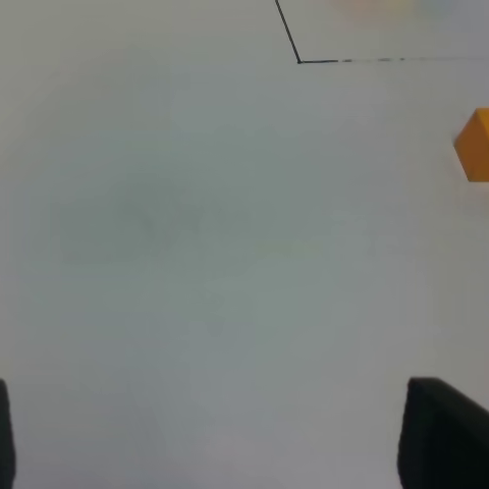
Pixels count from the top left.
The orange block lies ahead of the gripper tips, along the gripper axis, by 32 centimeters.
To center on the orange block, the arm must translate right.
